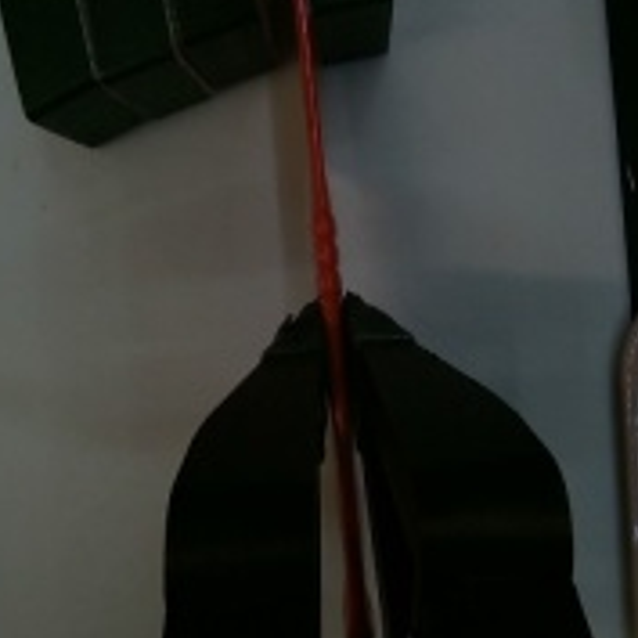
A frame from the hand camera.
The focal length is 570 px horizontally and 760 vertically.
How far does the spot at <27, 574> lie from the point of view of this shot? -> Approximately 0.190 metres
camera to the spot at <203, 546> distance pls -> Approximately 0.072 metres
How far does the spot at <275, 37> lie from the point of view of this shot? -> Approximately 0.173 metres
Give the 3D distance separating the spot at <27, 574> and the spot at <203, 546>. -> Approximately 0.151 metres
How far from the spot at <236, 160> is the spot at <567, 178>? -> Approximately 0.102 metres
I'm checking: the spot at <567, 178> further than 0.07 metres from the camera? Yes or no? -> Yes
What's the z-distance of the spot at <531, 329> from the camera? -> Approximately 0.171 metres
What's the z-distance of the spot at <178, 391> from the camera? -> Approximately 0.182 metres
